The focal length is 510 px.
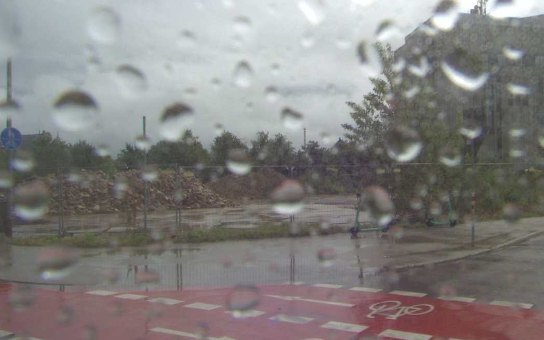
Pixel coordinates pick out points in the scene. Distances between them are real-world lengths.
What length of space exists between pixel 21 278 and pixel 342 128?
38.4 ft

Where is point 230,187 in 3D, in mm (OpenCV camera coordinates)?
(-3788, 1655, 48895)

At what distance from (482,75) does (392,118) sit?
205 ft

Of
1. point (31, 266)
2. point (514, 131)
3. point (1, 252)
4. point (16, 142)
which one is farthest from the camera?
point (514, 131)

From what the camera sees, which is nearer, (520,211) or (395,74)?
(395,74)

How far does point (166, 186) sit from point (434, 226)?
1893 centimetres

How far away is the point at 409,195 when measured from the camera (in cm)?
1760

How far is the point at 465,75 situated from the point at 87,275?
72474 millimetres

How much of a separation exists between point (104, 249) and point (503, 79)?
240 ft

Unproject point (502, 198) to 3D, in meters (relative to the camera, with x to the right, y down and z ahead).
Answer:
(9.70, 1.16, 20.38)

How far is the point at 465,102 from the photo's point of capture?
238 ft

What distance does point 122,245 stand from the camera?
13.6 meters

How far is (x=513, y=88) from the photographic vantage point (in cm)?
7362

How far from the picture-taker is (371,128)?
1762cm

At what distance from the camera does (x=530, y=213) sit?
1914 cm

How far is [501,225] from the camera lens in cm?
1628

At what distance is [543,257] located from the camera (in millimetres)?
9834

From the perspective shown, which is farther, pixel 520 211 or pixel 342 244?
pixel 520 211

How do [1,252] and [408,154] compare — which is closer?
[1,252]

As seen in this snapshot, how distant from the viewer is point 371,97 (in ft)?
60.4

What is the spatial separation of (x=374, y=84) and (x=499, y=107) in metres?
62.7

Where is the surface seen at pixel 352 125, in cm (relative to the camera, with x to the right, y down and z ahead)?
(294, -156, 1825)

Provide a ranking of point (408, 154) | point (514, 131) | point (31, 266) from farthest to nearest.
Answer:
point (514, 131) > point (408, 154) > point (31, 266)
